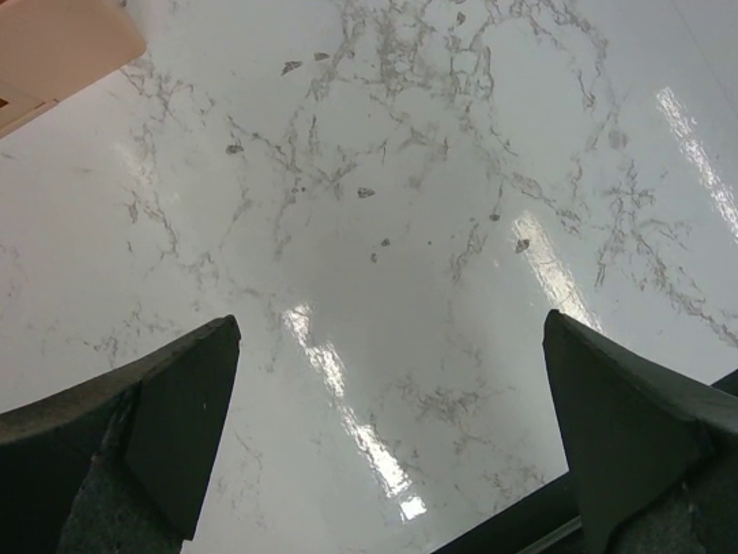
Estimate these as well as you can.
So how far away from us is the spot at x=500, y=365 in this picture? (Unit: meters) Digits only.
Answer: 0.334
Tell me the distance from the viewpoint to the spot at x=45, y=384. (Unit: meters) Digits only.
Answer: 0.334
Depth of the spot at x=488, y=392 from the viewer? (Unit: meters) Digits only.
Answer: 0.334
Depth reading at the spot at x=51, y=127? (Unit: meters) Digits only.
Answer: 0.332
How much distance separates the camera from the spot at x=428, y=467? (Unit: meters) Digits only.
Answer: 0.334
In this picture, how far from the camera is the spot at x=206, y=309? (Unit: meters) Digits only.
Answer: 0.333
